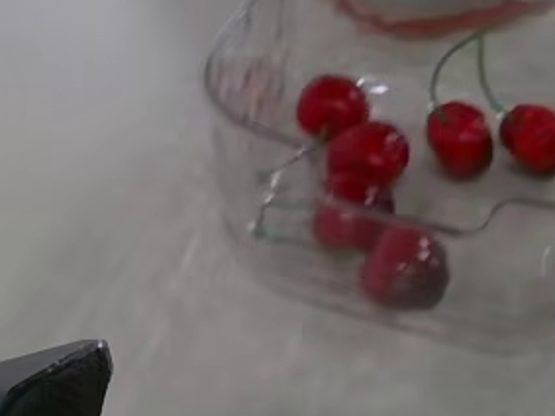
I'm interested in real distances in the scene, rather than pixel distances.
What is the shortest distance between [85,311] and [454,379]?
12.9cm

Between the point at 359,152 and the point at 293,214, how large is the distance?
37 millimetres

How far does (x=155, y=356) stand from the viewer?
0.840 ft

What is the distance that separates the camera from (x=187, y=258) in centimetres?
29.0

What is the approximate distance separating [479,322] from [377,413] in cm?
5.4

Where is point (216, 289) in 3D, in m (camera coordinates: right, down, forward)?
(-0.022, 0.030, 0.279)

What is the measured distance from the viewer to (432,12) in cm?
39.6

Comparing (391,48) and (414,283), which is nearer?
(414,283)

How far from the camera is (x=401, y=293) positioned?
268mm

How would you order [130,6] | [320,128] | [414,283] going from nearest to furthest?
[414,283] → [320,128] → [130,6]

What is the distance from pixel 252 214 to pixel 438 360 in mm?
93

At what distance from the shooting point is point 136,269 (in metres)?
0.28

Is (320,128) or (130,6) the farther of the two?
(130,6)

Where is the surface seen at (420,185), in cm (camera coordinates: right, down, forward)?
(6.0, -0.9, 32.3)

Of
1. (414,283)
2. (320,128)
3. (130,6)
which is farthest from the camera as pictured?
(130,6)

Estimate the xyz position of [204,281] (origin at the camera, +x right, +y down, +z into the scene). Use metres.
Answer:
(-0.026, 0.027, 0.281)

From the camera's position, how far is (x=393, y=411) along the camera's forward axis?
24.0 cm

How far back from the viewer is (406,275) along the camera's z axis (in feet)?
0.88

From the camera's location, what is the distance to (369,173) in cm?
30.7

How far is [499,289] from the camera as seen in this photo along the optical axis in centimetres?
28.0

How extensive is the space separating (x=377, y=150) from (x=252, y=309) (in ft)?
0.27

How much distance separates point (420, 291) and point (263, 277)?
0.06m

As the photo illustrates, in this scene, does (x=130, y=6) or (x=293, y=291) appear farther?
(x=130, y=6)
